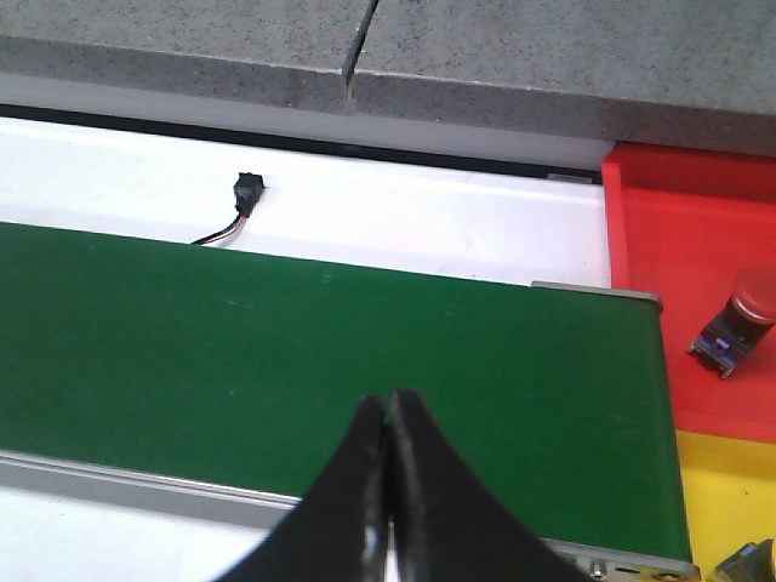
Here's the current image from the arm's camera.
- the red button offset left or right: 22 centimetres to the right
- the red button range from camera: 36 centimetres
